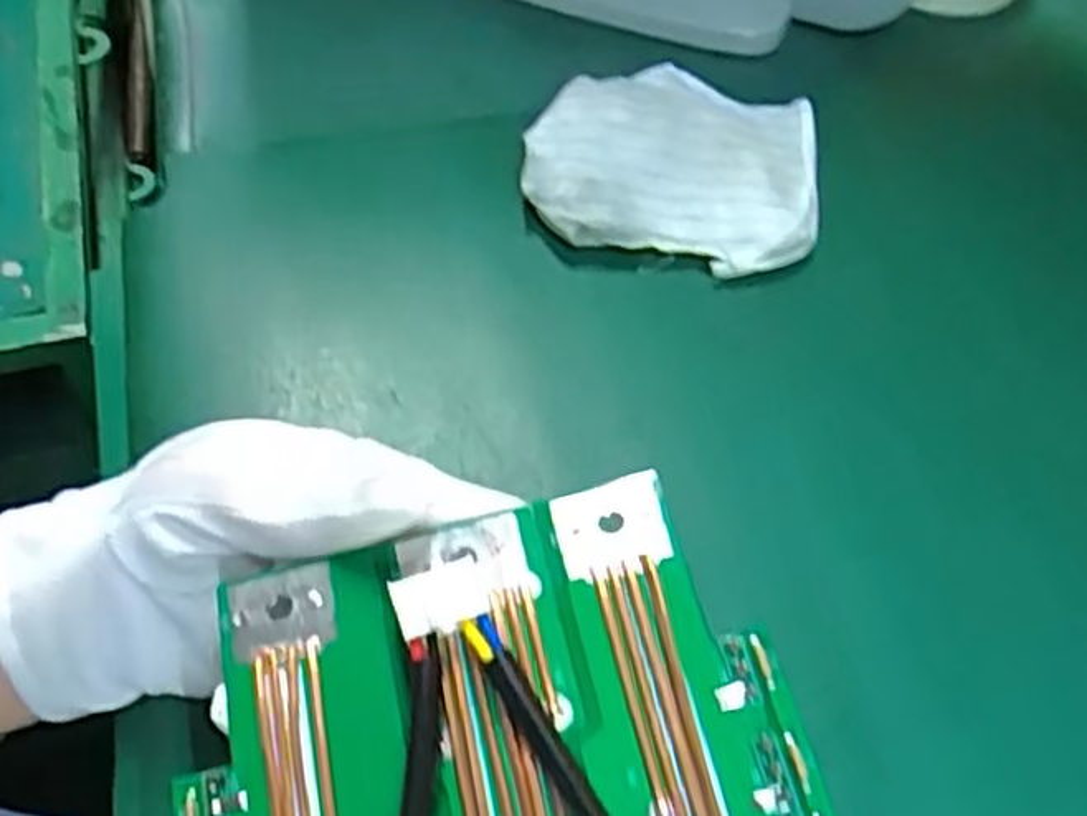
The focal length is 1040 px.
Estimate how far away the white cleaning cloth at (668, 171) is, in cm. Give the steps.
Edge pixels: (523, 134), (819, 201)
Real size ≈ 13.0 cm
Size in the image = √((819 - 523)² + (201 - 134)²) = 303 px
Depth = focal length · real size / size in the image = 1040 · 13.0 / 303 = 44.6 cm
